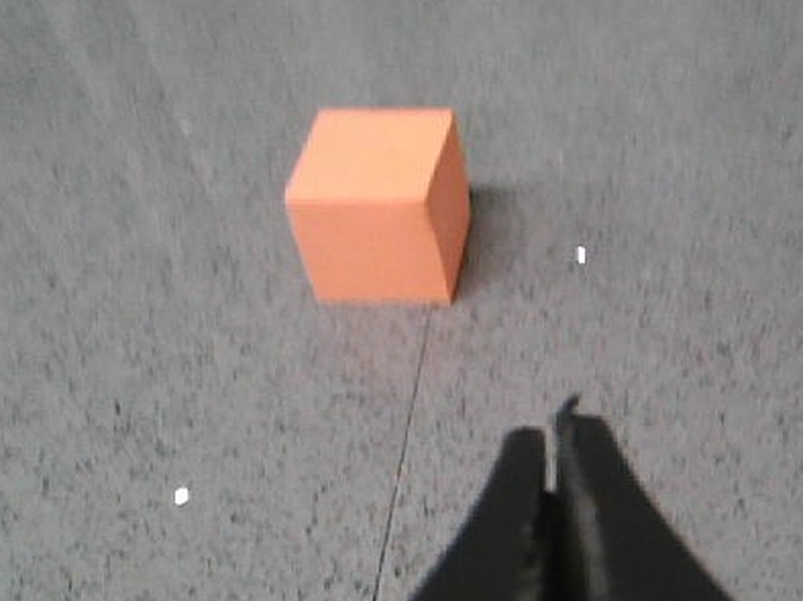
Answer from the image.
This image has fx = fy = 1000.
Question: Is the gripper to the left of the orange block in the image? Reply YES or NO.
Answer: NO

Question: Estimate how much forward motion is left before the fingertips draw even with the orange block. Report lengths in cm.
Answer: 27.9

